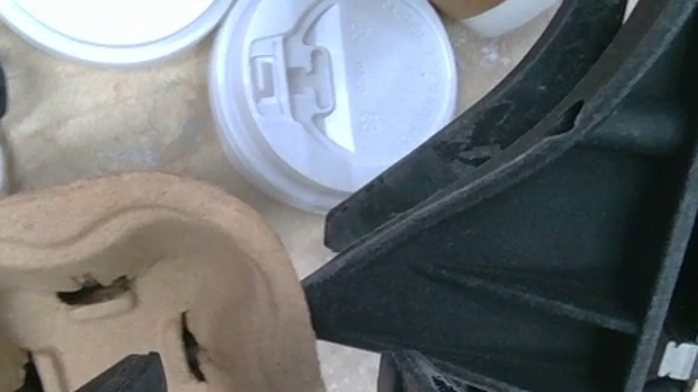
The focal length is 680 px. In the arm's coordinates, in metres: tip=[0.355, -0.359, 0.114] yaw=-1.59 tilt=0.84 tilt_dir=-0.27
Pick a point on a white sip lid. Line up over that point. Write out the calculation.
White sip lid: pixel (332, 35)
Going straight down, the gripper lands at: (255, 350)
Offset right in the picture ≈ 0.036 m
Offset up in the picture ≈ 0.096 m
Picture right, in the arm's axes = (cos(yaw), sin(yaw)) = (cos(-1.59), sin(-1.59)) = (-0.019, -1.000)
Picture up, in the arm's axes = (-sin(yaw), cos(yaw)) = (1.000, -0.019)
Move = offset right × picture right + offset up × picture up = 0.036 × (-0.019, -1.000) + 0.096 × (1.000, -0.019) = (0.095, -0.038) m
Target = tip + move = (0.355, -0.359) + (0.095, -0.038) = (0.450, -0.397) m
Length of the move = √(0.095² + (-0.038)²) = 0.102 m
Lined up to begin with (within 0.02 m)? 0.102 ≥ 0.02, so no
